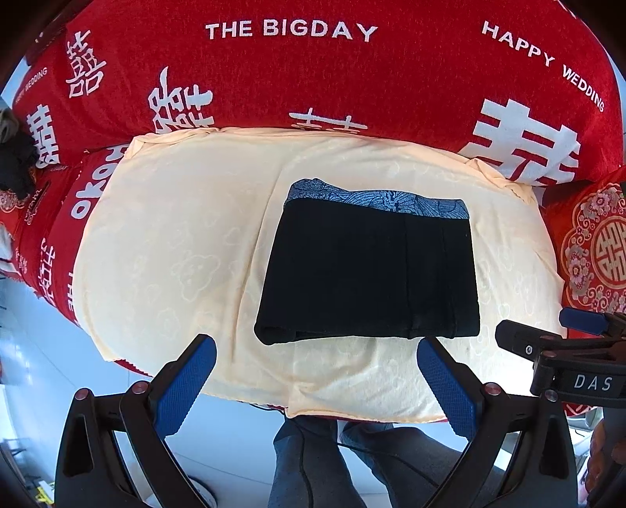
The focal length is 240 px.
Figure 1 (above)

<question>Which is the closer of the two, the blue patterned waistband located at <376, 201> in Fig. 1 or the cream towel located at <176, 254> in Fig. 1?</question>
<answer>blue patterned waistband</answer>
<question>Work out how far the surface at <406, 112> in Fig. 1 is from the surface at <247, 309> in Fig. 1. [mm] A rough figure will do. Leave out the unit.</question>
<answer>430</answer>
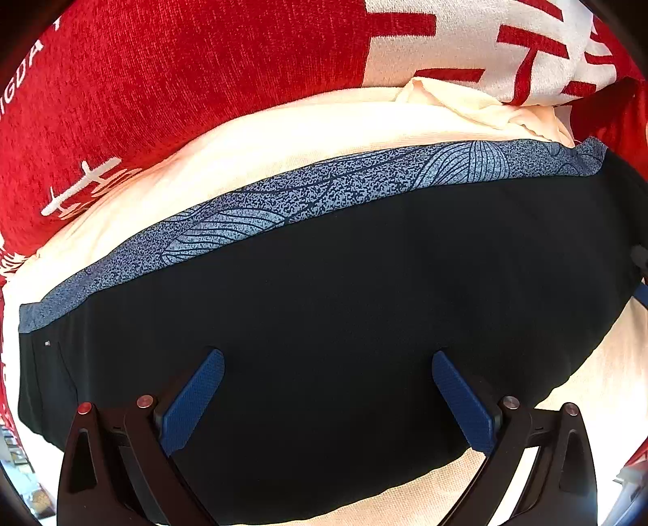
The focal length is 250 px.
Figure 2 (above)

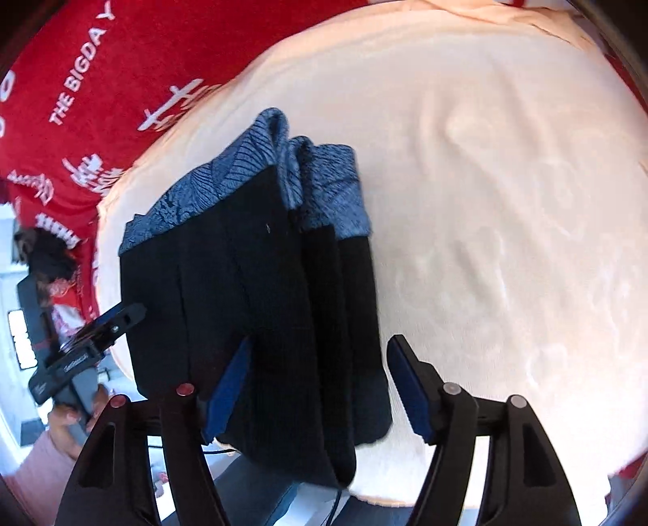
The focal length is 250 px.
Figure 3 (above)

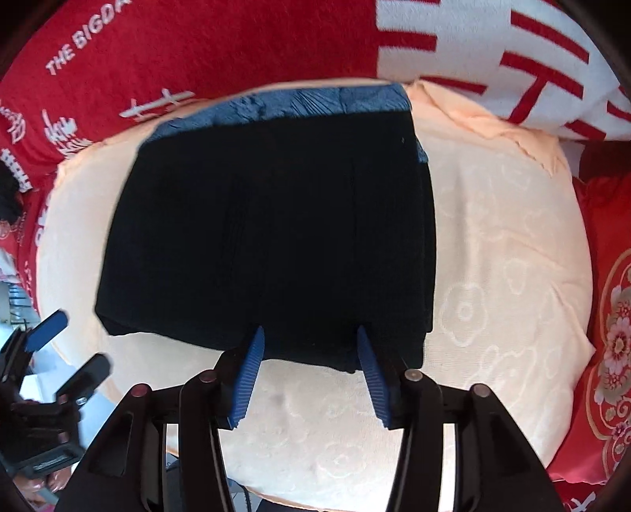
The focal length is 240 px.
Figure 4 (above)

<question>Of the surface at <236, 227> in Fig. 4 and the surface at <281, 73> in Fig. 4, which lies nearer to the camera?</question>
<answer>surface at <236, 227> in Fig. 4</answer>
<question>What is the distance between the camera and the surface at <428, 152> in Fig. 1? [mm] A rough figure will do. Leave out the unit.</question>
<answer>419</answer>
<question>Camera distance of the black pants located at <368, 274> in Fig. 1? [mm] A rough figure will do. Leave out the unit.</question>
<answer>270</answer>
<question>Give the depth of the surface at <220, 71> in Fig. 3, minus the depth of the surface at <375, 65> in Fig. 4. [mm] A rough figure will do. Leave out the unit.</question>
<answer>45</answer>
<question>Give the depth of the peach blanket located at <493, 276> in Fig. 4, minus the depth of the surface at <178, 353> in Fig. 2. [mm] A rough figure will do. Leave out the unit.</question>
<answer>26</answer>
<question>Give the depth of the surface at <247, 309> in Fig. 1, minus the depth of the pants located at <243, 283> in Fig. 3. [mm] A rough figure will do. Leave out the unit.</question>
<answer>223</answer>
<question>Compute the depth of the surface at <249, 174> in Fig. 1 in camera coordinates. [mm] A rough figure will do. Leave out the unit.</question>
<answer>424</answer>
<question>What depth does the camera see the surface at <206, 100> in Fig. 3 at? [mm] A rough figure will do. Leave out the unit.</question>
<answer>252</answer>
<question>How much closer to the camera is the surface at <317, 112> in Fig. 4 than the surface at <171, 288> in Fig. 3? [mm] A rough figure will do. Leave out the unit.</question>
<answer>25</answer>
